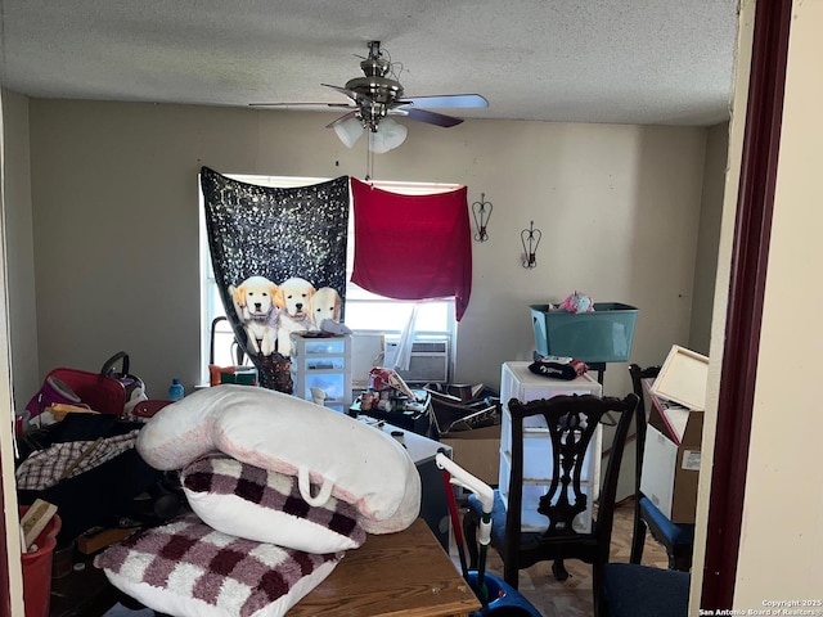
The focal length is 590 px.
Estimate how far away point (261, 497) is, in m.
1.098
